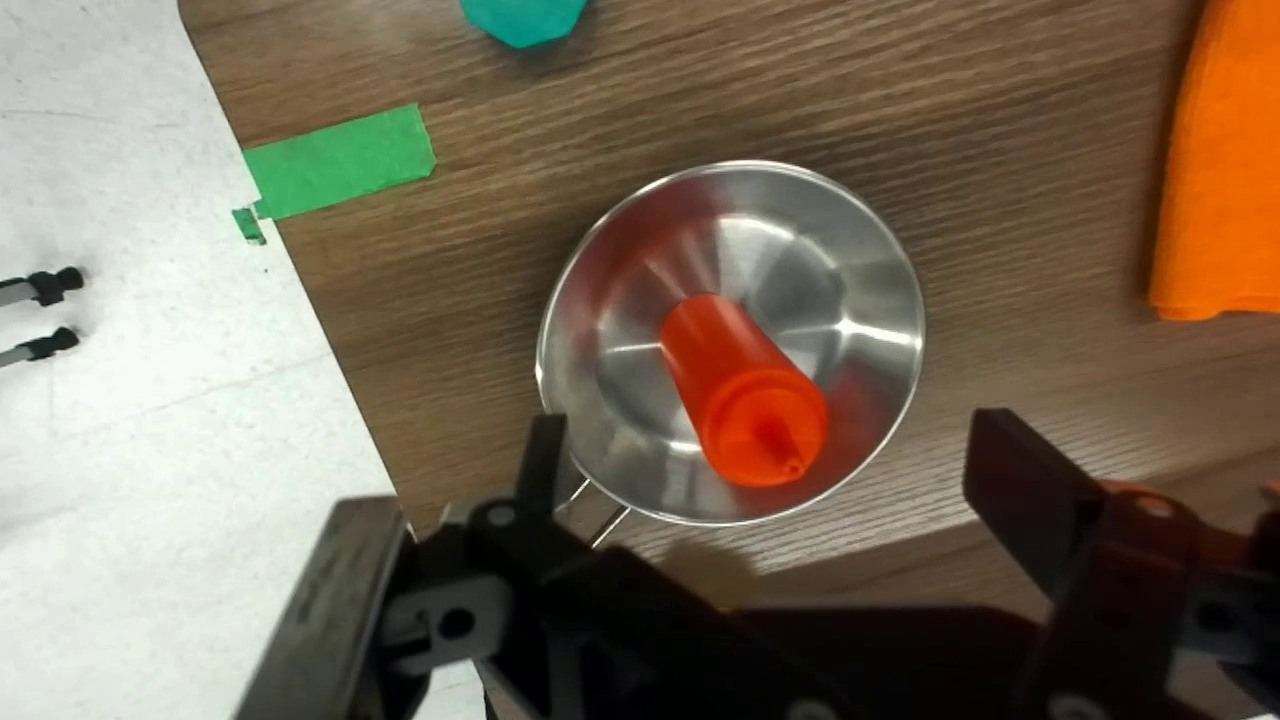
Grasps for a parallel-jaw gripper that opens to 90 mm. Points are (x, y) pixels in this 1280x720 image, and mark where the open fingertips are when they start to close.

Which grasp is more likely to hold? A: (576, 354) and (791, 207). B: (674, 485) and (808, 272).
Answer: B

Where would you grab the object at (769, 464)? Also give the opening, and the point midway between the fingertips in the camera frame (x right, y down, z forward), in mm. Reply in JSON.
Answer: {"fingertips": [[655, 415], [843, 353]], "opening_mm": 56, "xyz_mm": [30, 6, 207]}

